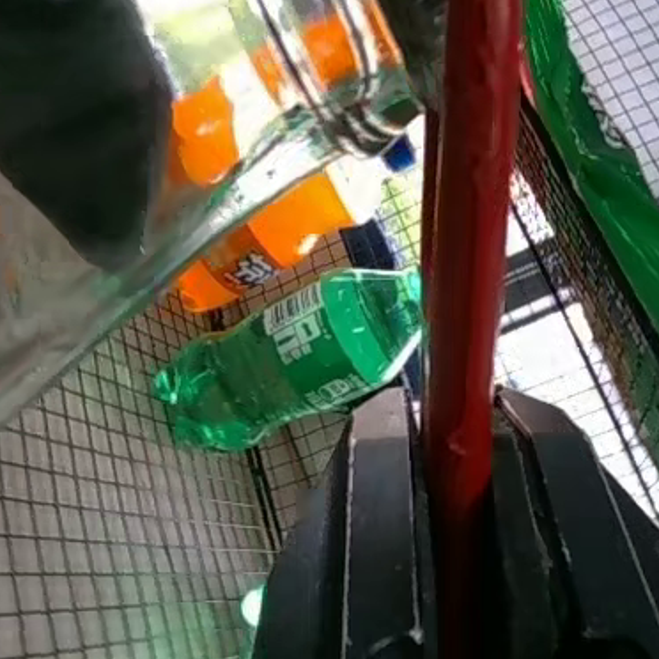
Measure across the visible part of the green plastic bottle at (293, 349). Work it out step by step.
True size: about 5.5 cm
Opposite edges: (271, 305), (324, 409)
Size in the image = sqrt((324 - 271)^2 + (409 - 305)^2) = 117 px
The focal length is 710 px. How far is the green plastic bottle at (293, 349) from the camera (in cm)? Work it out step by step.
Depth = focal length * true size / size in the image = 710 * 5.5 / 117 = 33.4 cm
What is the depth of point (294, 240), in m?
0.38
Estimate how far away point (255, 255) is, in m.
0.38
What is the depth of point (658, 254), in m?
0.18
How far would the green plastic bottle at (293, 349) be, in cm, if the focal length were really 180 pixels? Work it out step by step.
Depth = focal length * true size / size in the image = 180 * 5.5 / 117 = 8.5 cm
